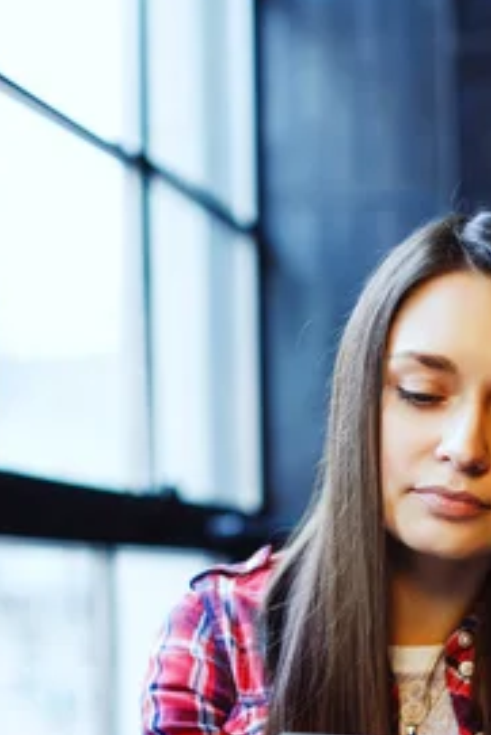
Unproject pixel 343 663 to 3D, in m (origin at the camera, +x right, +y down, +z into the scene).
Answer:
(0.09, 0.26, 1.81)

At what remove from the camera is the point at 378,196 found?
18.6ft

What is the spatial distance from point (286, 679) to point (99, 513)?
97.4 inches

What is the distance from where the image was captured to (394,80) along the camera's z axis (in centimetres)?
570

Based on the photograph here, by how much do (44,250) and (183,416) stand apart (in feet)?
3.92

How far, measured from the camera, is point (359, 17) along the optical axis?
5.74 m

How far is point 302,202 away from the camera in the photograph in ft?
18.7

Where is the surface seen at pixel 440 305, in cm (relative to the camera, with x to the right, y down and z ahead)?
(17, -6, 184)

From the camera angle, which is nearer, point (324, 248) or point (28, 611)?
point (28, 611)

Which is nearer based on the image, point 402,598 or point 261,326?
point 402,598

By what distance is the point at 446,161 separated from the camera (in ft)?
18.5

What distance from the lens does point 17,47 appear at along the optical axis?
12.7 ft

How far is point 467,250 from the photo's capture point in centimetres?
187

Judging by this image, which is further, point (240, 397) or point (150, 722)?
point (240, 397)

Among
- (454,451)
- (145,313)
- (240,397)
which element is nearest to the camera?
(454,451)

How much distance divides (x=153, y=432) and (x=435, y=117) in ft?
4.79

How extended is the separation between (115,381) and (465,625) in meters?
2.70

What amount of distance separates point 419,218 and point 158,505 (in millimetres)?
1367

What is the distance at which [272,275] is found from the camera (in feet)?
18.7

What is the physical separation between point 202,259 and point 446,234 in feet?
11.1

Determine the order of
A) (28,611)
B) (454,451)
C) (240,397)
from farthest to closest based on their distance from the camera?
(240,397) > (28,611) > (454,451)

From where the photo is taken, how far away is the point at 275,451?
5663 mm

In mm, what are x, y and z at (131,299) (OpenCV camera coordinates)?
(-255, -151, 4637)
